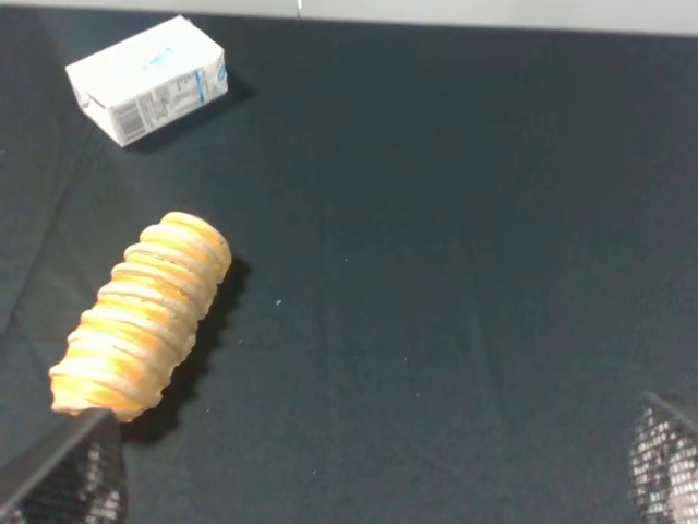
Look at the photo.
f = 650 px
Looking at this photo, what's the depth of the point at (277, 270)?
(A) 17 inches
(B) 25 inches
A
Please estimate how far the point at (602, 325) lies from the point at (323, 297).
(A) 4 inches
(B) 2 inches
(C) 7 inches
(D) 1 inch
C
How far from the camera would you say the point at (199, 123) is?
(A) 20 inches
(B) 31 inches
A
Please report the distance between the lens and the point at (460, 325).
(A) 16 inches
(B) 30 inches
A
Q: distance between the point at (277, 270) and the point at (199, 123)?
(A) 1 inch
(B) 2 inches
(C) 6 inches
(D) 4 inches
C
Tell me the distance from the camera to the point at (323, 297).
(A) 5 inches
(B) 16 inches
(C) 3 inches
(D) 9 inches
B
Quick one: depth of the point at (608, 436)?
(A) 7 inches
(B) 14 inches
B
